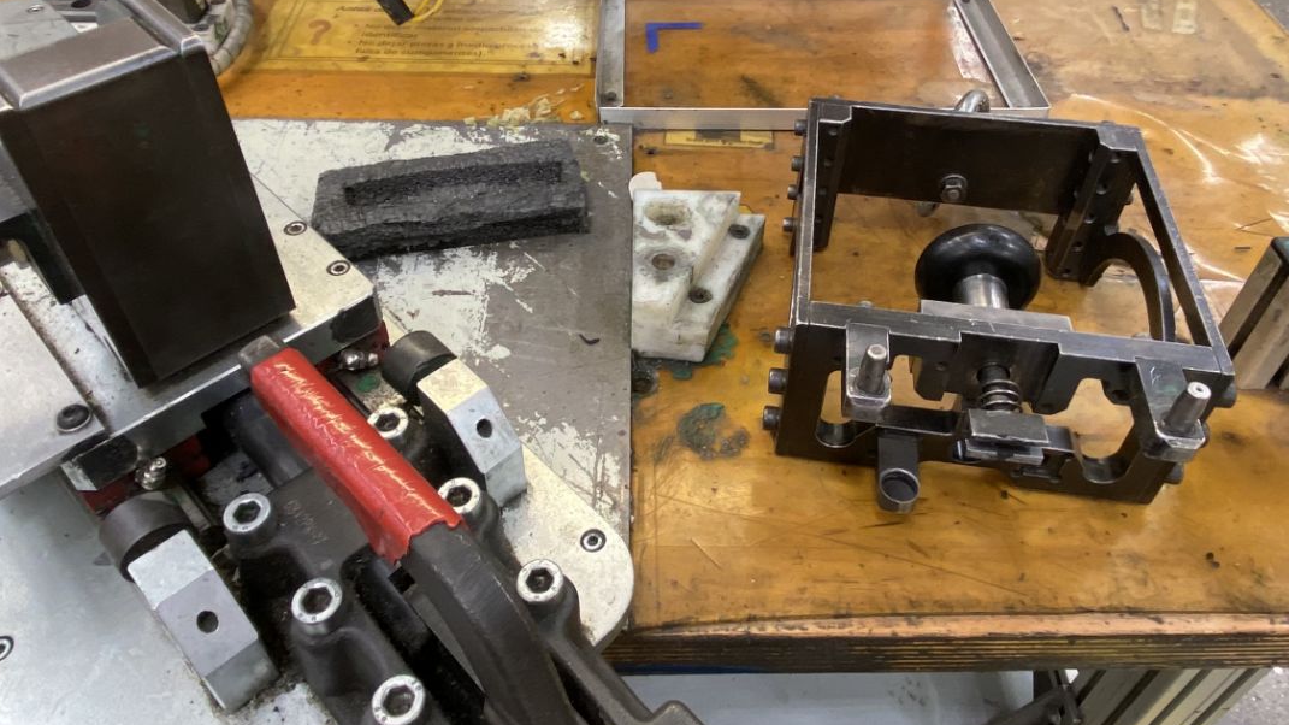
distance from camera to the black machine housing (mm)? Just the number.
683
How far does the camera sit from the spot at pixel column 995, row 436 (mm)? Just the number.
677
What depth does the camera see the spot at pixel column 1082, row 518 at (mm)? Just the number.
719
